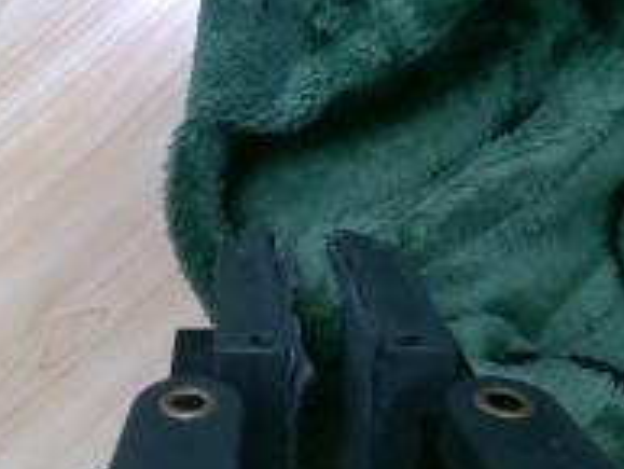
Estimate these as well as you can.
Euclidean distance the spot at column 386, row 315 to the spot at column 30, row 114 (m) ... 0.269
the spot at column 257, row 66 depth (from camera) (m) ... 0.100
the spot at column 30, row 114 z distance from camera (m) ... 0.305
